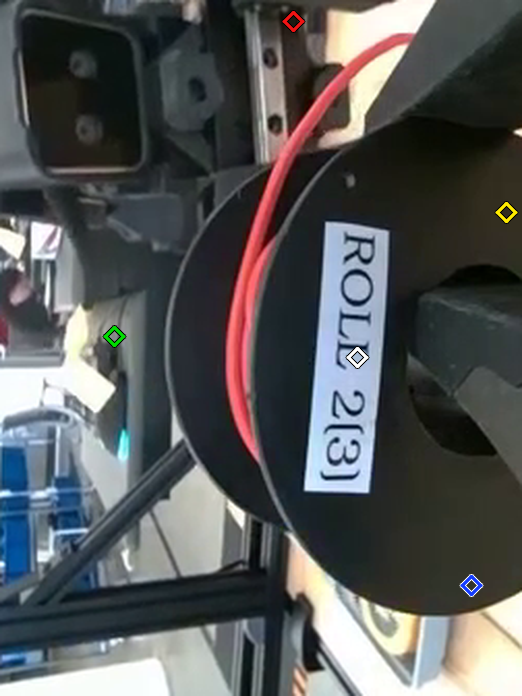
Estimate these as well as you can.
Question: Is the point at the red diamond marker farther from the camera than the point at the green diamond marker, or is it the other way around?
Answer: The point at the green diamond marker is the farther one.

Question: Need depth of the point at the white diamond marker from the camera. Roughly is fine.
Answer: That's 9 centimeters.

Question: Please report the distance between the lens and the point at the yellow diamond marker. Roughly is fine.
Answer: 9 centimeters or so.

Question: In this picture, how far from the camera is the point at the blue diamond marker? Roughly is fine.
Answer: Looks like 10 centimeters.

